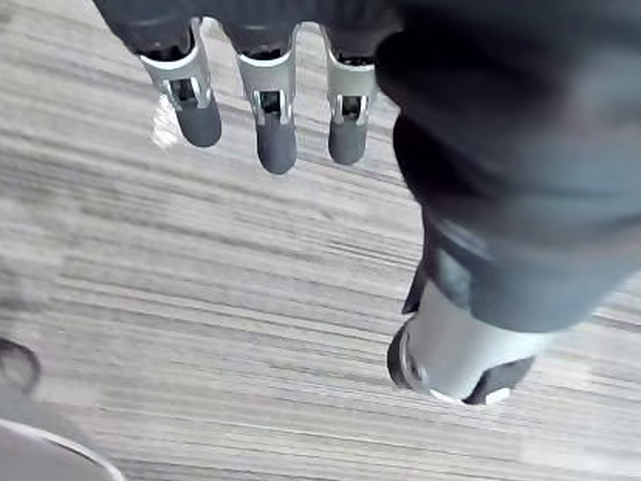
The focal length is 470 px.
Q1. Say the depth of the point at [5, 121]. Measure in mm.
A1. 440 mm

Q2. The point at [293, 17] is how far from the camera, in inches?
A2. 3.3 in

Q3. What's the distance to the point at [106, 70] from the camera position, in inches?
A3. 18.3 in

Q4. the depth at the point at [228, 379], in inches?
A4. 19.4 in

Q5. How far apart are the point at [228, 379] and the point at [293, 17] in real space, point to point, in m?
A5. 0.457 m

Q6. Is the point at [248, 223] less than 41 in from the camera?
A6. Yes

